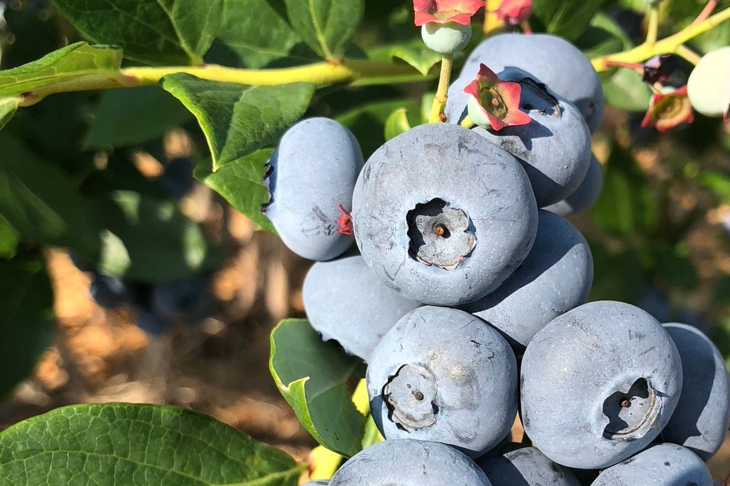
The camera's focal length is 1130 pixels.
### Any idea how far the blueberry at x=443, y=214 is from the cluster of blueberries at x=463, y=397? [millimeters]
17mm.

### Do you know how wide the blueberry at x=443, y=214 is? [millimeters]
18mm.

### Give the depth of the cluster of blueberries relative to the camera. [millimeters]
106mm.

